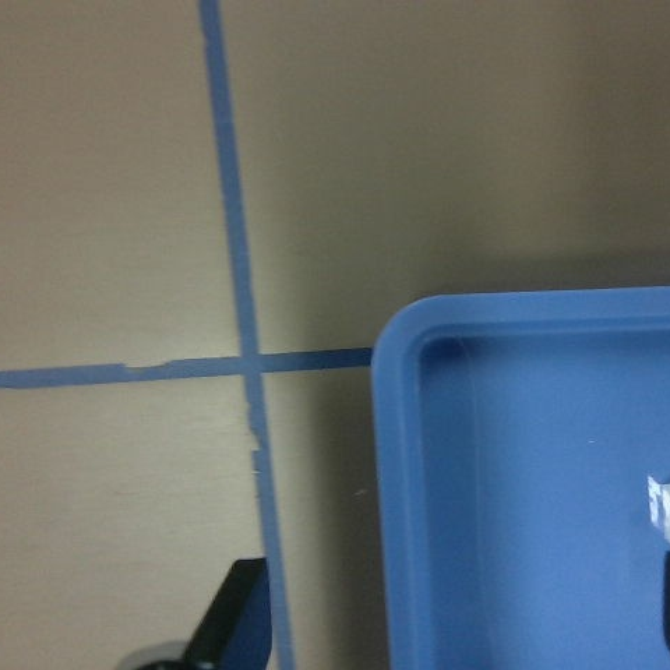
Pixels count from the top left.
Give the horizontal offset in the image from the fingertips to the blue tray at (x=529, y=411).
Options: 2.0 inches left | 2.0 inches right

2.0 inches right

if the hand moves 11 inches straight ahead, does it still fall short of the blue tray at (x=529, y=411)
Options: No | Yes

No

